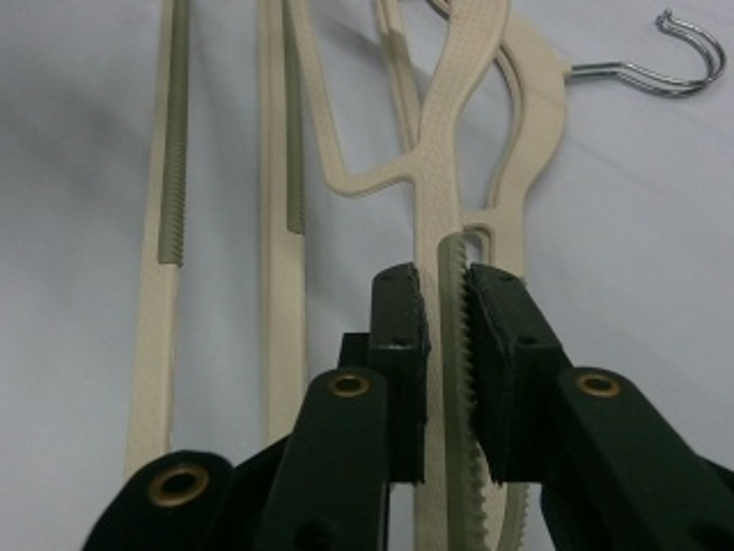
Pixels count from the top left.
| measured depth of point x=246, y=205 | 195mm |
| d(point x=131, y=515, point x=246, y=205) | 152mm |
| distance camera to point x=716, y=127 | 205mm |
| true distance point x=664, y=389 to point x=131, y=255 | 189mm |
| point x=131, y=255 z distance from camera | 186mm |
